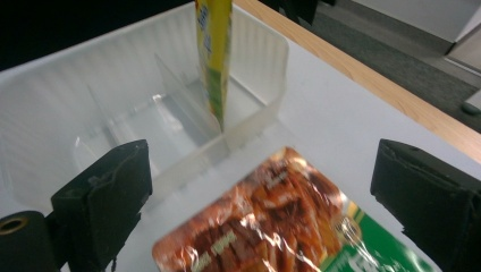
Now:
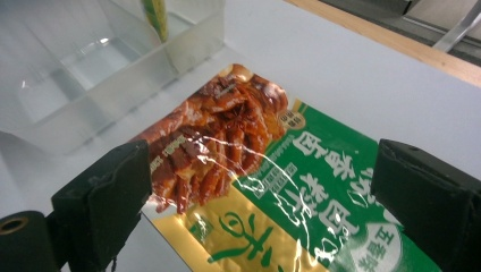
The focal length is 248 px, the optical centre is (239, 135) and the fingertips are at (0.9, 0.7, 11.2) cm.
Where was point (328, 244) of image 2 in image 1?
out of view
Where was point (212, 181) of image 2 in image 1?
out of view
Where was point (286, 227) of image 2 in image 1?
out of view
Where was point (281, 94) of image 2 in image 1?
[336, 194]
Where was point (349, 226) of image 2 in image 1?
out of view
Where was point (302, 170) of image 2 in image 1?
out of view
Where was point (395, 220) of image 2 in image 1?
out of view
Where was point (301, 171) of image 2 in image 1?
out of view
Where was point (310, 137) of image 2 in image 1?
[367, 258]
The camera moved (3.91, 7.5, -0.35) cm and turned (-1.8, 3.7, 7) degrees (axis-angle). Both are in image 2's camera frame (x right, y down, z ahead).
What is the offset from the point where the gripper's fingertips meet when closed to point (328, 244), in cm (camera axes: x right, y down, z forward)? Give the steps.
Same point in image 1: out of view, so can't triangulate
Estimated depth ≈ 15.8 cm
Right of the camera = (x − centre x) × depth ÷ focal length = (328 − 239) × 15.8 ÷ 248 = 5.7 cm
Down from the camera = (y − centre y) × depth ÷ focal length = (244 − 135) × 15.8 ÷ 248 = 6.9 cm
Offset = (right, down, depth) − fingertips = (5.7, 6.9, 15.8) − (0.9, 0.7, 11.2) = (4.8, 6.2, 4.6) cm
Between the fingers? no
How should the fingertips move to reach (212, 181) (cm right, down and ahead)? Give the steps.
Same point in image 1: out of view, so can't triangulate
Estimated depth ≈ 18.7 cm
Right of the camera = (x − centre x) × depth ÷ focal length = (212 − 239) × 18.7 ÷ 248 = -2.0 cm
Down from the camera = (y − centre y) × depth ÷ focal length = (181 − 135) × 18.7 ÷ 248 = 3.5 cm
Offset = (right, down, depth) − fingertips = (-2.0, 3.5, 18.7) − (0.9, 0.7, 11.2) = (-2.9, 2.8, 7.5) cm
Between the fingers? no
